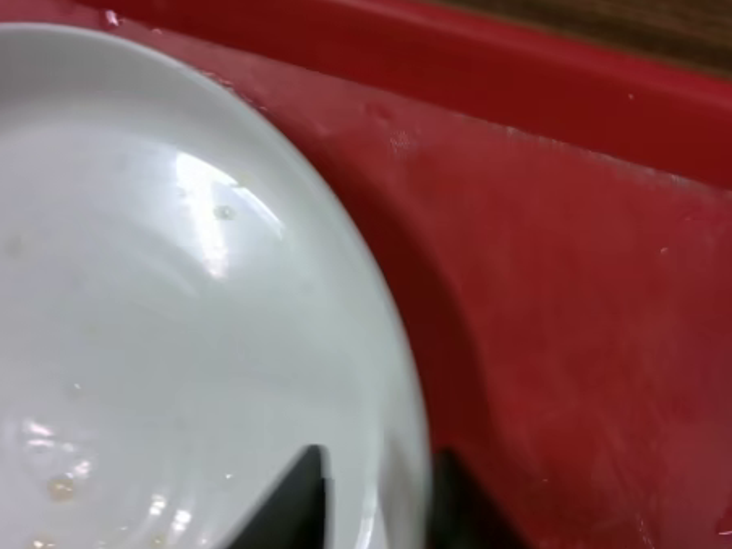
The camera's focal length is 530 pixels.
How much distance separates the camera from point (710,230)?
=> 10.2 cm.
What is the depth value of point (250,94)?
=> 12.1 cm.
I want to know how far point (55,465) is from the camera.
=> 13.0 cm.
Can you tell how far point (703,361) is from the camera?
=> 10.2 cm.
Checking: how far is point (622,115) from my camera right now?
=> 9.8 cm.
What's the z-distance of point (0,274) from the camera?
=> 13.4 cm.
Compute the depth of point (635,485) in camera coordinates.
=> 10.5 cm.
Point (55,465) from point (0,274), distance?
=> 5.0 cm.
